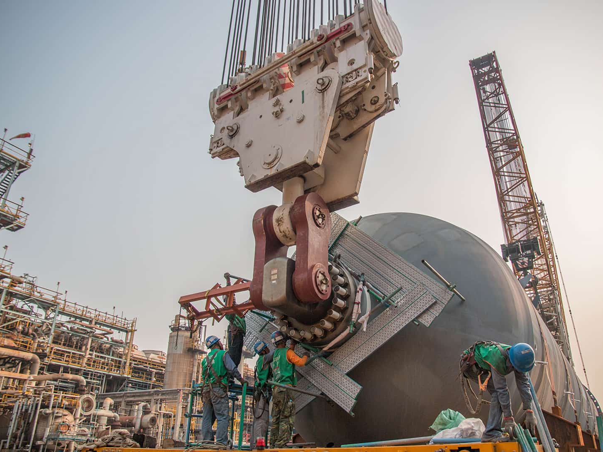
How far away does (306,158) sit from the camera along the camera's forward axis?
5.63 meters

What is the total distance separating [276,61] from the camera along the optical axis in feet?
21.9

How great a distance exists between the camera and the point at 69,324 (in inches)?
1167

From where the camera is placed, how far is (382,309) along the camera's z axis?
5604mm

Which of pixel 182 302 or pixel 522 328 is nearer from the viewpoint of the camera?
pixel 522 328

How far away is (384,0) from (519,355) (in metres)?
5.69

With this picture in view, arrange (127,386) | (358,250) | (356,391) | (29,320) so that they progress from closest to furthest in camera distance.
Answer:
(356,391)
(358,250)
(29,320)
(127,386)

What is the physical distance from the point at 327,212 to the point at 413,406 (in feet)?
8.52

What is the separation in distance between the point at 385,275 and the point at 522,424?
226 centimetres

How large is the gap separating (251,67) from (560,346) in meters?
17.1

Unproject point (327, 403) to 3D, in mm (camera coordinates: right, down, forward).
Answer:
(347, 2348, 5680)

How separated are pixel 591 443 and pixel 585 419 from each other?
3.01m

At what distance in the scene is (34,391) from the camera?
70.2ft

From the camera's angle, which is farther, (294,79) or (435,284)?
(294,79)

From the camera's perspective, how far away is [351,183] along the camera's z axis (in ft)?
20.9

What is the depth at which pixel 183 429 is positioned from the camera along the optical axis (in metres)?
25.8

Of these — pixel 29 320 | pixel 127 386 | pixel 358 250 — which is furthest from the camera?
pixel 127 386

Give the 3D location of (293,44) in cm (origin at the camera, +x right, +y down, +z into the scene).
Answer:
(-13, -282, 669)

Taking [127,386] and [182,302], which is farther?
[127,386]

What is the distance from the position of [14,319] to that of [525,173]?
1193 inches

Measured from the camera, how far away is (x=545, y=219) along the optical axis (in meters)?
23.1

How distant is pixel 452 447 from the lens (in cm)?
308

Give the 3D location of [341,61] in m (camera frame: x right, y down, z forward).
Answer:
(0.56, -2.29, 5.98)
